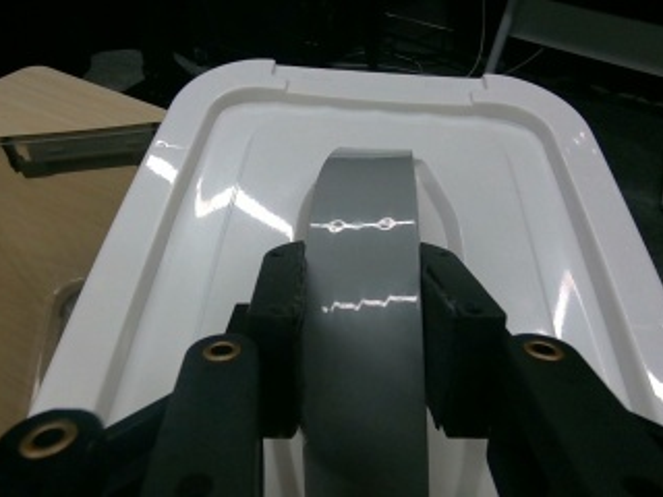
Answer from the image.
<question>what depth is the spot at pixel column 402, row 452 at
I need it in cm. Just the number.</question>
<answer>8.4</answer>
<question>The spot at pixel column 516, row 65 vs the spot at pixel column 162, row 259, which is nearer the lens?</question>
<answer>spot at pixel column 162, row 259</answer>
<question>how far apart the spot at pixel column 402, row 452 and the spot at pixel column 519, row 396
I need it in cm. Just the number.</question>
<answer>2.8</answer>
